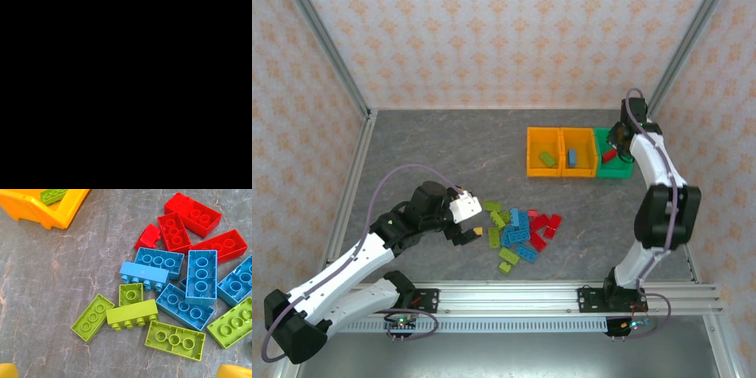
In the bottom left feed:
For alignment with the lime brick at column 54, row 192, is a left correction of the hand required?
Answer: Yes
If the end effector travels 64 centimeters straight along where it's pointed, does it stop short of the lime brick at column 54, row 192?
Answer: No
Need the vertical delta between the gripper's pointing axis and the lime brick at column 54, row 192 in tool coordinates. (Unit: cm)
Answer: Up: 9.2 centimeters
